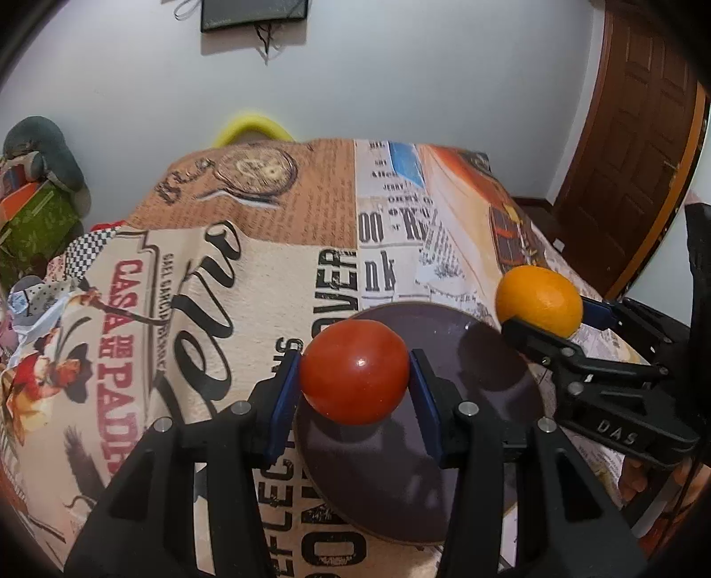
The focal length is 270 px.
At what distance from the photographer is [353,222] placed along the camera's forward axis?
0.339 metres

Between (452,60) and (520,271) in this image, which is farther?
(452,60)

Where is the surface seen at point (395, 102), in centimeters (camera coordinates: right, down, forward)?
(17.6, -82.9, 102.1)

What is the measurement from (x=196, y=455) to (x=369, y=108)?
127.9cm

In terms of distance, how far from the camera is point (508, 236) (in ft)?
1.127

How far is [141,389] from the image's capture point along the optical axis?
0.525 ft

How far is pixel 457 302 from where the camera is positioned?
0.867ft

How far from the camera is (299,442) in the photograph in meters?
0.145

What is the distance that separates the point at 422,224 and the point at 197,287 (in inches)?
10.58

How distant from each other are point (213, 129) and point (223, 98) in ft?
0.466

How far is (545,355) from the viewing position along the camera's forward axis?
10.7 centimetres

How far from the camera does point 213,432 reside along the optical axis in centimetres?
6.0

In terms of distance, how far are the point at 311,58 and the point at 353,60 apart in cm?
17.2

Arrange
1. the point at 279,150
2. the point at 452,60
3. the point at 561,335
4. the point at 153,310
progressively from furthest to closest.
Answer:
the point at 452,60 > the point at 279,150 > the point at 153,310 > the point at 561,335

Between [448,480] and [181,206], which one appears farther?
[181,206]

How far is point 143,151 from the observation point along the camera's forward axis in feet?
2.635

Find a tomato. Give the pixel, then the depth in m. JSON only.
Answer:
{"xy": [355, 371], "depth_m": 0.096}

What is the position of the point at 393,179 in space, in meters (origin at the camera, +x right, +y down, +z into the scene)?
(0.058, -0.164, 0.396)

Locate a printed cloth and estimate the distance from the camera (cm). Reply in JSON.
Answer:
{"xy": [213, 284], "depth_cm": 22.6}
